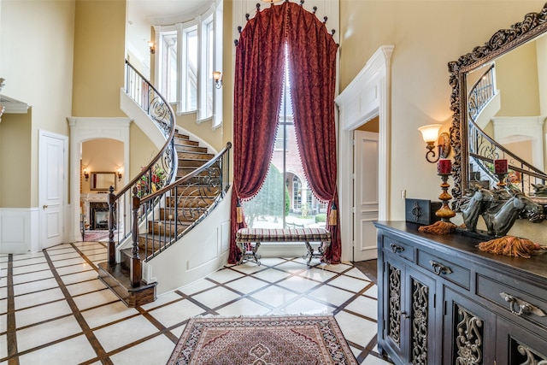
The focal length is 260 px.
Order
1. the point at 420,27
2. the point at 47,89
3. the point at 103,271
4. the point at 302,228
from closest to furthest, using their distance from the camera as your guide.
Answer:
the point at 420,27
the point at 103,271
the point at 302,228
the point at 47,89

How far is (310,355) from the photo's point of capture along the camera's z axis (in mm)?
2070

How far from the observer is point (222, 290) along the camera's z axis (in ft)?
10.9

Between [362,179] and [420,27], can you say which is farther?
[362,179]

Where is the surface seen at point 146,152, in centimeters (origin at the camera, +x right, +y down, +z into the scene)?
(-295, -69, 602)

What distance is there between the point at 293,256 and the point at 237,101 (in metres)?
2.98

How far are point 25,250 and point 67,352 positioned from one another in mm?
4222

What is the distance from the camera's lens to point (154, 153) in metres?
6.00

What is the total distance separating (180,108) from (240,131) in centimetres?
362

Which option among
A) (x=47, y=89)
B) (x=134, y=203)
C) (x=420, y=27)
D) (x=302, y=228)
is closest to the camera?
(x=420, y=27)

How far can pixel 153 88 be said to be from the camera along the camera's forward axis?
5844mm

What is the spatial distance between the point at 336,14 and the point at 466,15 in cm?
318

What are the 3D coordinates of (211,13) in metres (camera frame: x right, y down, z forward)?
(-1.61, -4.40, 6.74)

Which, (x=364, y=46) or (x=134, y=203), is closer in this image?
(x=134, y=203)

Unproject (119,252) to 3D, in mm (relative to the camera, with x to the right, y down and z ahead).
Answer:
(-2281, 1036, 3828)

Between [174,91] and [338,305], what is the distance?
7.50 m

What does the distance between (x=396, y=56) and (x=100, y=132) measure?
6.21 metres

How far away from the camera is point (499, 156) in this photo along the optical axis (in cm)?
163

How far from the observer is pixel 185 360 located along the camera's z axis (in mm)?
2006

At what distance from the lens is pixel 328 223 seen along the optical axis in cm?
448

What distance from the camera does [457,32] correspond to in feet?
6.79

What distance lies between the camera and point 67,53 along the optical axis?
5.81 meters

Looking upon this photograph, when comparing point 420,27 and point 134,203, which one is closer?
point 420,27
